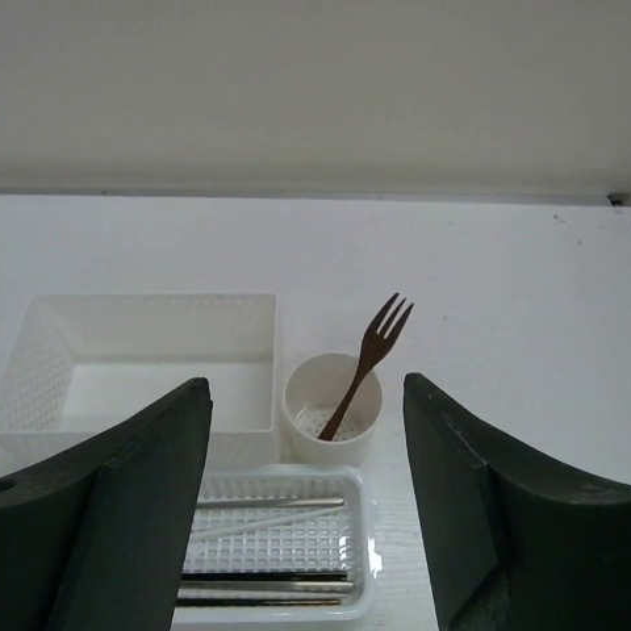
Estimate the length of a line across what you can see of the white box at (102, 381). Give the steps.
True size ≈ 21.7 cm
Edge pixels: (0, 381), (274, 381)
Apparent size = 274 − 0 = 274 px
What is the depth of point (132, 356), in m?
0.487
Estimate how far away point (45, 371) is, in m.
0.429
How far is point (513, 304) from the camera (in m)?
0.541
